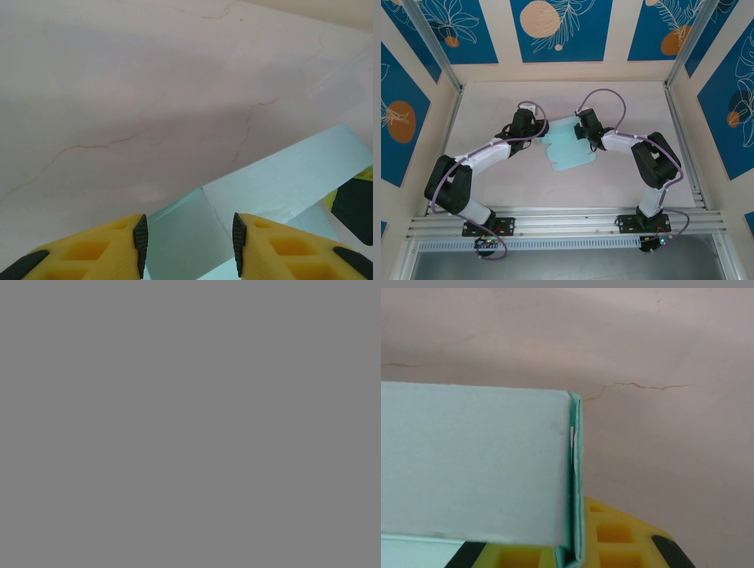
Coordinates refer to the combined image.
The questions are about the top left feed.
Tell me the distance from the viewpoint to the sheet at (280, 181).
The distance from the camera to the sheet at (280, 181) is 147 millimetres.
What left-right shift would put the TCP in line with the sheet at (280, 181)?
The arm's lateral step to align the jaws with the sheet at (280, 181) is 58 millimetres to the right.
